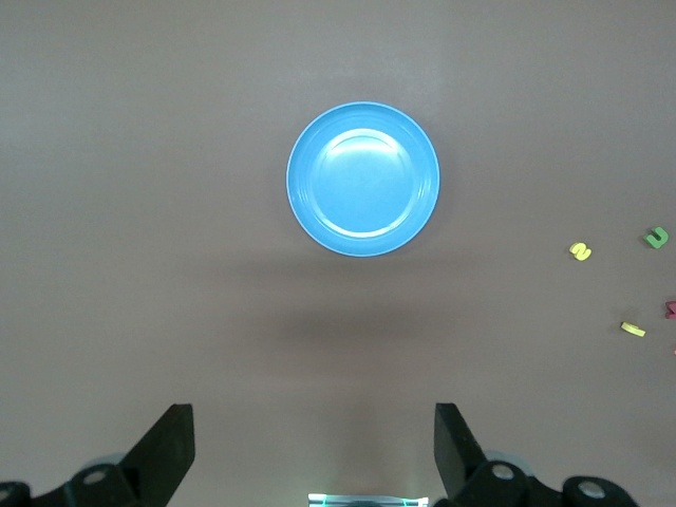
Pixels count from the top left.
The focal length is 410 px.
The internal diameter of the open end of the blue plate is 0.184 m.
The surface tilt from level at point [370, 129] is 9 degrees.
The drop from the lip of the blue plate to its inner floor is 0.018 m.
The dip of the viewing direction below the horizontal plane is 78 degrees.
